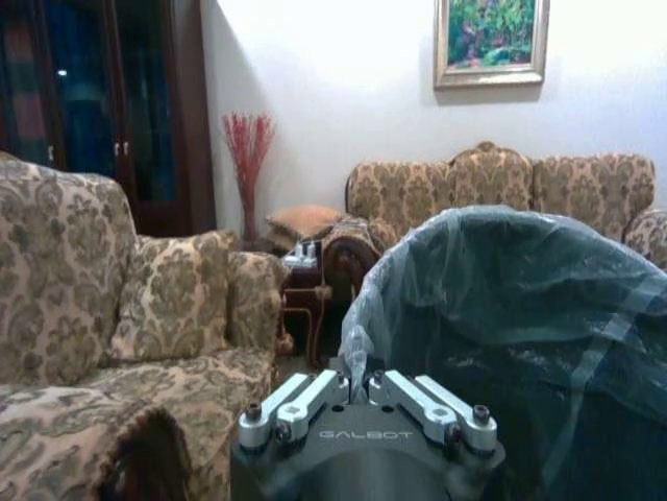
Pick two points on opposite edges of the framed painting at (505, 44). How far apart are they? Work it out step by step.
Real size ≈ 79.4 cm
Edge pixels: (436, 44), (546, 44)
Apparent size = 546 - 436 = 110 px
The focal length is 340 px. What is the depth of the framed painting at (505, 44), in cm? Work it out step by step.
Distance = focal length · real size / apparent size = 340 · 79.4 / 110 = 245.4 cm
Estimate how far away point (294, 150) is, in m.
2.76
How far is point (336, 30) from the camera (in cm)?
259.8
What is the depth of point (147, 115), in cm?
241.7
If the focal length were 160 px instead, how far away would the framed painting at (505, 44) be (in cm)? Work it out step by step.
Distance = focal length · real size / apparent size = 160 · 79.4 / 110 = 115.5 cm
